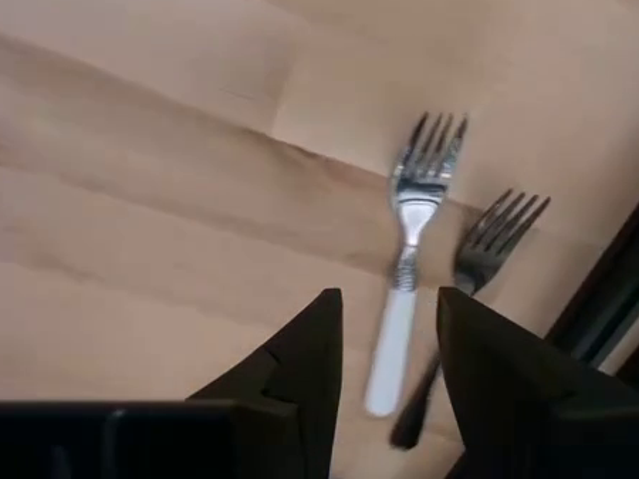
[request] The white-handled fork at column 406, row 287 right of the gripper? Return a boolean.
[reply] True
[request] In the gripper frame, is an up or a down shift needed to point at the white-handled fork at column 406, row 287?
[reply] Down
